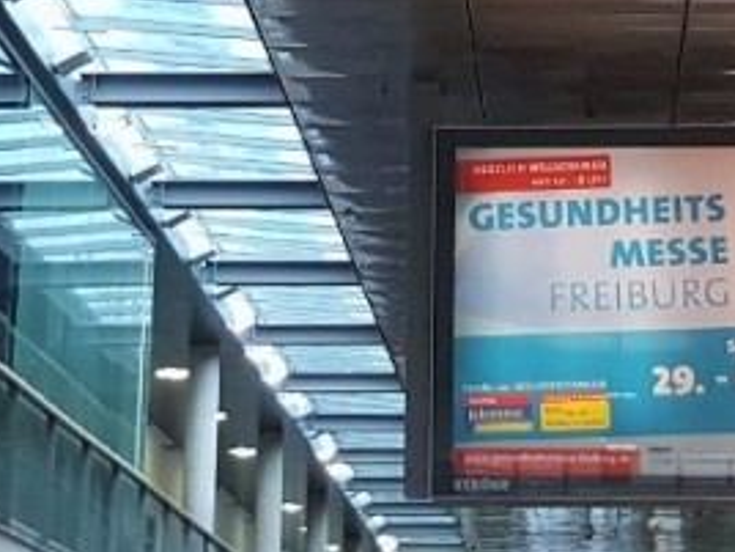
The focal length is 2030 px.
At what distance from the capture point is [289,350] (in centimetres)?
2436

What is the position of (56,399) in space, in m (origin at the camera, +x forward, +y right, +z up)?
(14.49, -2.21, -0.88)

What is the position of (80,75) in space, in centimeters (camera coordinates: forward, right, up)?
(1491, -210, 147)

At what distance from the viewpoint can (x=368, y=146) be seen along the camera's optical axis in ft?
37.3

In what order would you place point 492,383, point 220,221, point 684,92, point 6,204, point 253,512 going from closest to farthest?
point 492,383 < point 684,92 < point 6,204 < point 220,221 < point 253,512

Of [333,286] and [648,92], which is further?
[333,286]

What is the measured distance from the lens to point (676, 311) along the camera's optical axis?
8.99 meters

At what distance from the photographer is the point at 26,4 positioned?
13.4 metres

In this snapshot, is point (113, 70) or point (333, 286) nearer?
point (113, 70)

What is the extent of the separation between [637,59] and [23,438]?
5436 mm

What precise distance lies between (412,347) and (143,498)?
29.6 ft

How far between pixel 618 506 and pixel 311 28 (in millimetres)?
2760

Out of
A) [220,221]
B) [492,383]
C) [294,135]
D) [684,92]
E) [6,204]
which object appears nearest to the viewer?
[492,383]

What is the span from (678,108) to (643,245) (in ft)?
6.47

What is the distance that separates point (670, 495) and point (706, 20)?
96.2 inches

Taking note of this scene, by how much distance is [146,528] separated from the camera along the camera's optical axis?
18017 millimetres

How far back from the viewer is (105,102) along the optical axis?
1519cm

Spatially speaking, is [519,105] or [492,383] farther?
[519,105]

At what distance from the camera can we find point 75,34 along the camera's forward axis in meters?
14.2

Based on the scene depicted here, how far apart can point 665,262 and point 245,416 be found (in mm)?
18402

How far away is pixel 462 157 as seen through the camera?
30.6 feet

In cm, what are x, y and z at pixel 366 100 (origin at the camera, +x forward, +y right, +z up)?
(1069, -1, 92)

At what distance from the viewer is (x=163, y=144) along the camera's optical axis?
1666cm
